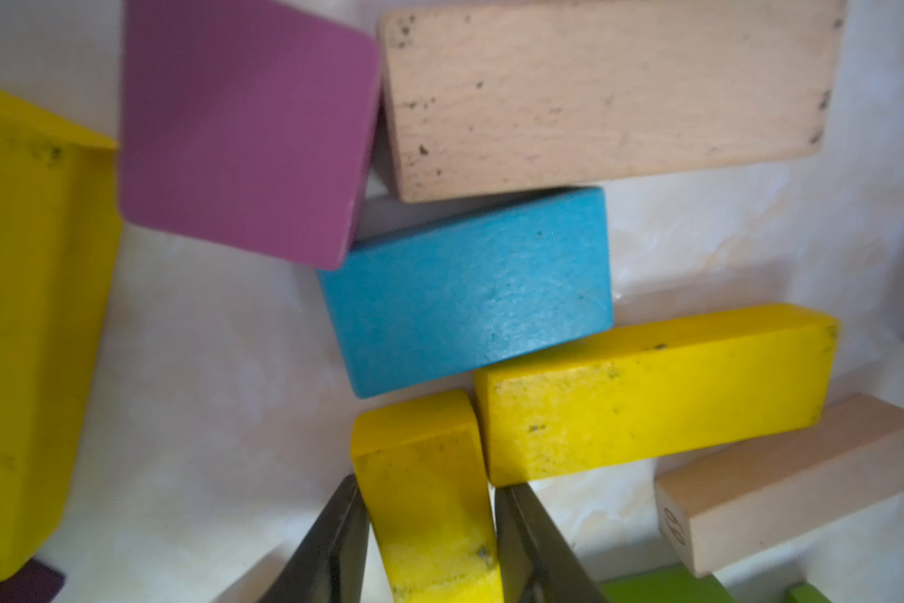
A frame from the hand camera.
Find the left/right offset of the longer yellow bar seen at (654, 387) relative to the tips of the gripper. [cm] Write numbers in words.
Answer:
Right: five centimetres
Can you tell me how I should move the hand, sideways, vertically and forward or back, to get to the short yellow block seen at (423, 472) in cm? Write numbers in words.
Answer:
Left: zero centimetres / up: two centimetres / back: one centimetre
From the camera, how far is the longer yellow bar seen at (654, 387) in cm? Write numbers in words.
Answer:
Nine centimetres
